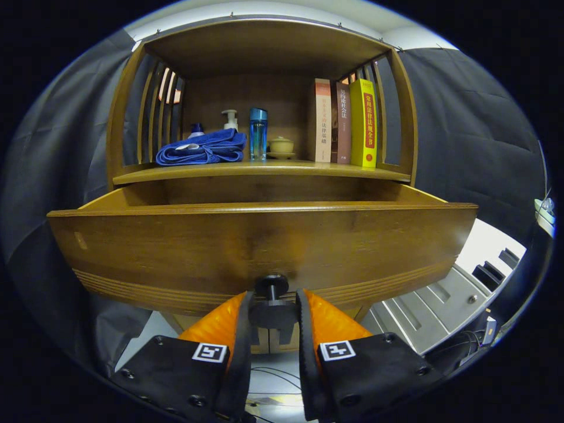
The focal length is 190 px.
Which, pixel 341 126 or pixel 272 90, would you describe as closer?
pixel 341 126

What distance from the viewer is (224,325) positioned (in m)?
0.088

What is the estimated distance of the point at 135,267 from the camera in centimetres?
12.9

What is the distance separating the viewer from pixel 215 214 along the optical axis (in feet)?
0.406

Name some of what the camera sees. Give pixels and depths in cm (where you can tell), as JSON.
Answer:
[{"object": "bench", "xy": [267, 170], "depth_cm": 27.0}, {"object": "white pump bottle", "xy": [231, 118], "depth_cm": 51.5}, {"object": "black knob", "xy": [271, 286], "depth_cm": 13.9}, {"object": "folded blue towel", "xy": [202, 148], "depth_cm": 33.8}, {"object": "wooden cabinet", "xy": [267, 53]}, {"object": "small lidded cup", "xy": [281, 147], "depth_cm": 52.4}]

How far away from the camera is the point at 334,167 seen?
30.0cm

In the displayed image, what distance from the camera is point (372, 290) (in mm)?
178

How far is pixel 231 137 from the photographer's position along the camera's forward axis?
385 mm

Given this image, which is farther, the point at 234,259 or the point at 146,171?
the point at 146,171

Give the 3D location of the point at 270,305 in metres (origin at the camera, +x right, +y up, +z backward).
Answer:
(-0.007, -0.070, -0.111)

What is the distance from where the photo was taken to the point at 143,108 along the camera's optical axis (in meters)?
0.274

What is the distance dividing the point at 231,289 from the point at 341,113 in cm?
51.0

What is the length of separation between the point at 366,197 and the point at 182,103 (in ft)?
2.113

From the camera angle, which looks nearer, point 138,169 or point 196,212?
point 196,212

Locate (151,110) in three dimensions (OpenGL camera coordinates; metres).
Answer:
(-0.305, 0.287, -0.317)

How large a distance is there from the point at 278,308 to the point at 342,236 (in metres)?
0.079

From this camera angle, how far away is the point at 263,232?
0.135 m

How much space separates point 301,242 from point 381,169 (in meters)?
0.357
